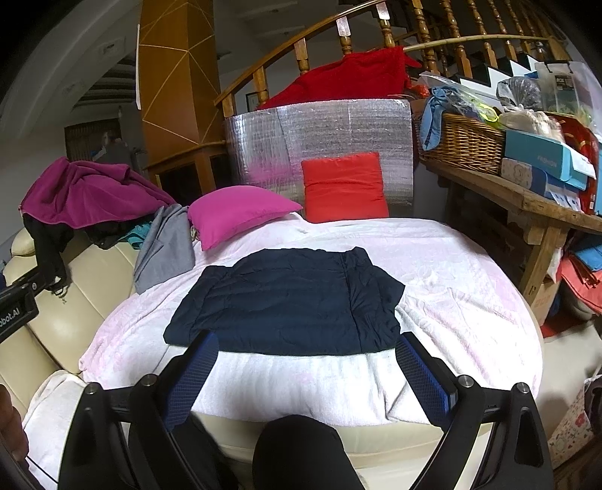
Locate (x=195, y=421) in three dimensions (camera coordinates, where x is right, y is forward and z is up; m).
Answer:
(-0.204, 0.323, -0.291)

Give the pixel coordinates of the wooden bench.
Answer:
(527, 199)

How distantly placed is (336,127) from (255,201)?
0.604 meters

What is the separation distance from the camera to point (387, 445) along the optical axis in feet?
0.903

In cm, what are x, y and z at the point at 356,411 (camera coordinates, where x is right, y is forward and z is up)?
(8.2, 30.3, -22.8)

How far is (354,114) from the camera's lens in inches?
37.43

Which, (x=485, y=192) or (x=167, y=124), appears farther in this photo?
(x=167, y=124)

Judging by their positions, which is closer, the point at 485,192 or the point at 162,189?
the point at 485,192

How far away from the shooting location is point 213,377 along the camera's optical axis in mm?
374

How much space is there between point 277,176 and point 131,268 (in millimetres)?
859

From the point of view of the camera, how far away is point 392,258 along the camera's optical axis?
0.639m

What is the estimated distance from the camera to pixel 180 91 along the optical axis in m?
0.780

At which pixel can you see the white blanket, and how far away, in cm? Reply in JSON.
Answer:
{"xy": [470, 301], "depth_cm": 43.2}

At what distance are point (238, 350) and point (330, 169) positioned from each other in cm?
94.6

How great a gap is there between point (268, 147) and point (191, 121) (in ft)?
1.424

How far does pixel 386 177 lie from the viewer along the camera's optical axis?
1.093 meters

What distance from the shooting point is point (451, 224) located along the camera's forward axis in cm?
113.0

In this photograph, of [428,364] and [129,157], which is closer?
[428,364]

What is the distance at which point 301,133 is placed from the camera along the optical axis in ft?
3.424
